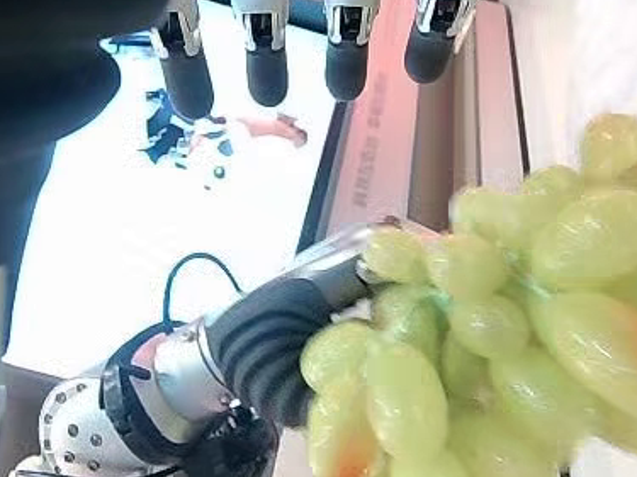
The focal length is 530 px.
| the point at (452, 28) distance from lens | 0.173 m |
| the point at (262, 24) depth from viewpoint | 0.161 m |
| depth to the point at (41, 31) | 0.047 m |
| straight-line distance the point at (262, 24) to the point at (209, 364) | 0.140 m |
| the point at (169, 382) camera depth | 0.253 m |
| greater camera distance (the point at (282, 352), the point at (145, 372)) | the point at (145, 372) |
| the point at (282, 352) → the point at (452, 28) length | 0.124 m |
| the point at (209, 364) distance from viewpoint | 0.230 m |
